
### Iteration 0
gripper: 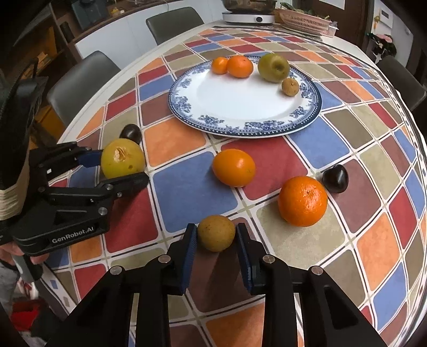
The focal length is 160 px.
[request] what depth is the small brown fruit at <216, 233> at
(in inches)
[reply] 4.2 in
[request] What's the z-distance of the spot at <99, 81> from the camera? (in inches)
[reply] 20.5 in
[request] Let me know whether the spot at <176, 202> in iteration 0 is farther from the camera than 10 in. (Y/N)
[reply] N
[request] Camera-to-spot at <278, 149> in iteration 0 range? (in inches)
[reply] 6.3 in

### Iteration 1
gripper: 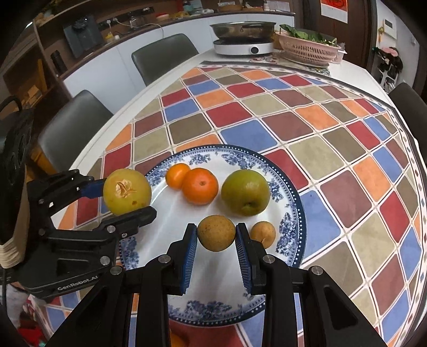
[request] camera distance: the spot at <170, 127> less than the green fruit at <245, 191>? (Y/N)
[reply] N
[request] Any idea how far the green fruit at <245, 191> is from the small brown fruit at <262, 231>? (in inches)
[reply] 1.6 in

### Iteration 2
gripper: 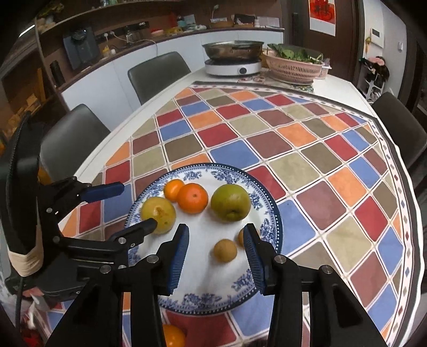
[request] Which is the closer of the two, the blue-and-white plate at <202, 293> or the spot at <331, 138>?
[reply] the blue-and-white plate at <202, 293>
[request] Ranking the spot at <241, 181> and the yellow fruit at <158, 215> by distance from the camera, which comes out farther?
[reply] the spot at <241, 181>
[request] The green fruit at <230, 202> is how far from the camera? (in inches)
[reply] 7.3 in

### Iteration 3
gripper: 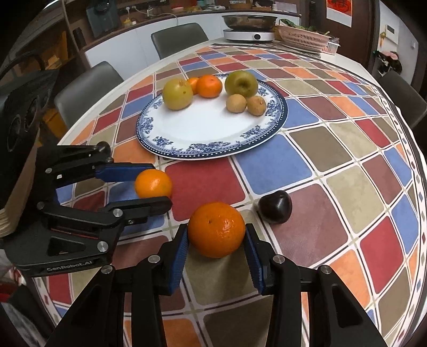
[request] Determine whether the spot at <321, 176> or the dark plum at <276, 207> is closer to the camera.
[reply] the dark plum at <276, 207>
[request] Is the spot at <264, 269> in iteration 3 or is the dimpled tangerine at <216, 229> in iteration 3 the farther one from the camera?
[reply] the dimpled tangerine at <216, 229> in iteration 3
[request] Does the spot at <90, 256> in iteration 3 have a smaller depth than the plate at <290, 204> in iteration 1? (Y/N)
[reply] Y
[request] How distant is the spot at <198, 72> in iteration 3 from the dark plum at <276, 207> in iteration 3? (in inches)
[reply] 14.2 in
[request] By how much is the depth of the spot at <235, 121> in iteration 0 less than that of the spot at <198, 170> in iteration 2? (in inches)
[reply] 3.6 in
